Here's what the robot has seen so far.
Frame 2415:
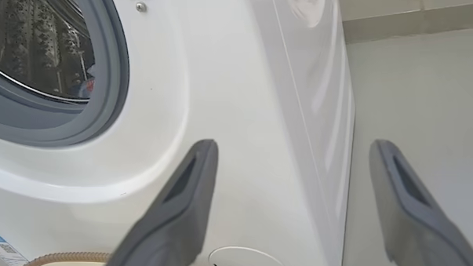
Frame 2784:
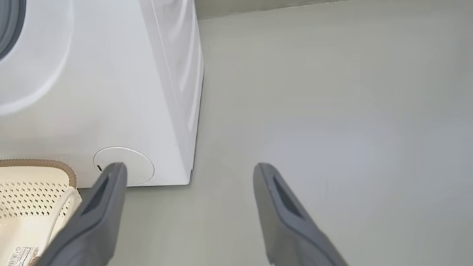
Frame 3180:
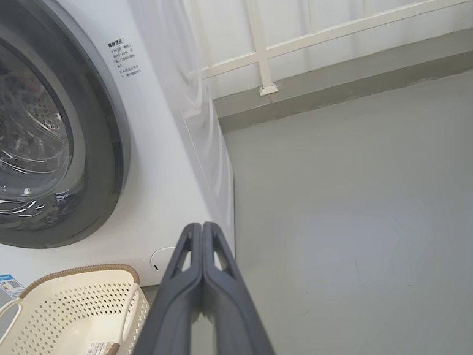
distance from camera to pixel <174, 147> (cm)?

43.1 cm

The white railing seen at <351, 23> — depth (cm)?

107.7 cm

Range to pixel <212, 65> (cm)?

111.7 cm

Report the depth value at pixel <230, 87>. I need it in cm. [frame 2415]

30.8 cm

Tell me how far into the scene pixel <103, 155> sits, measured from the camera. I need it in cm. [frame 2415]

45.2 cm

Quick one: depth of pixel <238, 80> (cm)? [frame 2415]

30.1 cm

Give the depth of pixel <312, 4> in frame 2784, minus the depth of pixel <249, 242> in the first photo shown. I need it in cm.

62.7 cm

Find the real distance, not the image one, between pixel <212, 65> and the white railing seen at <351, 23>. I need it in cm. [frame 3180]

49.1 cm

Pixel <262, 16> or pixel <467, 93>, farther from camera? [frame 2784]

pixel <262, 16>

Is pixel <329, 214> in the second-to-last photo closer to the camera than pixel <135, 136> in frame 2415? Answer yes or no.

no

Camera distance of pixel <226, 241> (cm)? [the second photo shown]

48.8 cm

